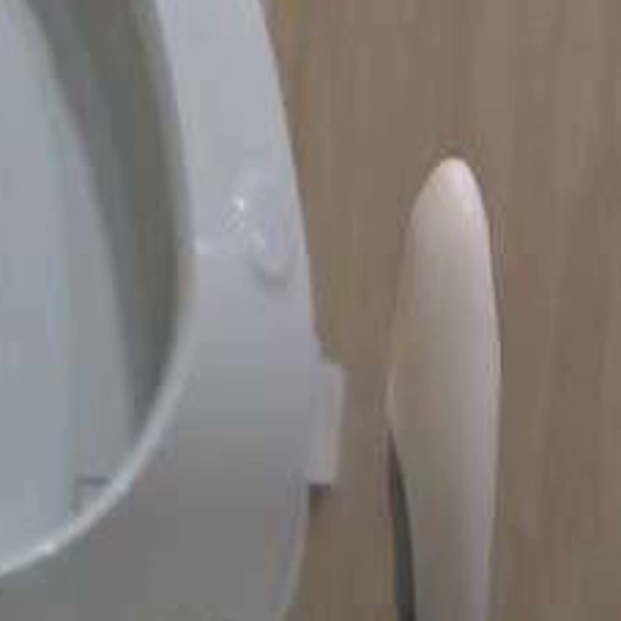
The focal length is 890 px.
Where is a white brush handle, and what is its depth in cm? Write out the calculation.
Pixel: (441, 392)
Endpoints: (400, 467), (496, 467)
Size in the image = 496 - 400 = 96 px
Physical size ≈ 1.9 cm
Depth = focal length * physical size / size in the image = 890 * 1.9 / 96 = 17.6 cm
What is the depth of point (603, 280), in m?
0.727
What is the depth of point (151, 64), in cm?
44.6
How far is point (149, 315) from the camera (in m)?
0.460
